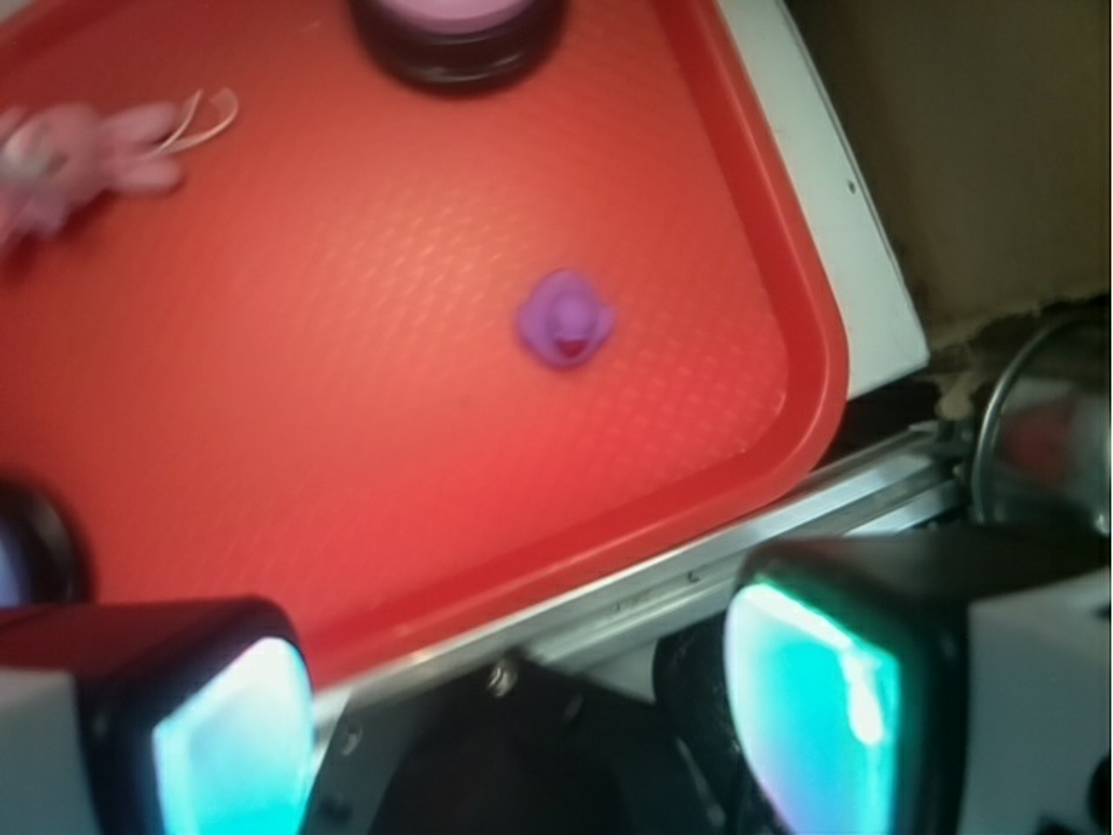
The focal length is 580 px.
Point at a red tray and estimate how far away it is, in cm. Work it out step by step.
Position in the image: (350, 385)
Opposite edges: (423, 94), (423, 646)
Span in pixels = 646 − 94 = 552 px
Physical span ≈ 23.0 cm
Distance = focal length × physical span ÷ span in pixels = 580 × 23.0 ÷ 552 = 24.2 cm
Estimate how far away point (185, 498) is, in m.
0.236
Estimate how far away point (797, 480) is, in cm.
22.8
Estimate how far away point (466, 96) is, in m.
0.244
